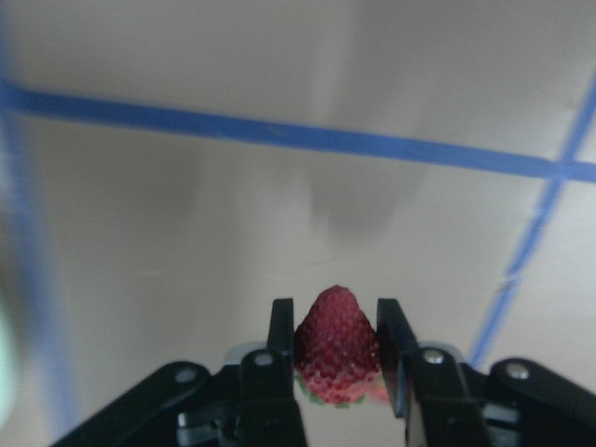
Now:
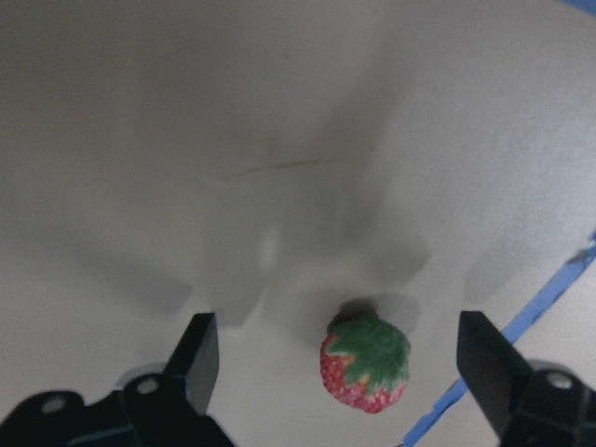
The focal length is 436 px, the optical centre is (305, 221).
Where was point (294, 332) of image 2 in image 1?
hidden
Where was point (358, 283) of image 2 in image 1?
hidden
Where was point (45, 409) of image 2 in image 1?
on the gripper
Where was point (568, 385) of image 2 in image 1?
on the gripper
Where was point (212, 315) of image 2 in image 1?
on the gripper
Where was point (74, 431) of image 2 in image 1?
on the gripper
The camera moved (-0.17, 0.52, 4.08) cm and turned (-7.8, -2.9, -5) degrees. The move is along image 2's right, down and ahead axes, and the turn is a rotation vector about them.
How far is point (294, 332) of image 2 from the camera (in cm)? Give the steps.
In image 1: hidden, so can't triangulate
Estimated depth ≈ 16.1 cm
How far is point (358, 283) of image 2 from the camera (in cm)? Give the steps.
In image 1: hidden, so can't triangulate
Estimated depth ≈ 14.7 cm
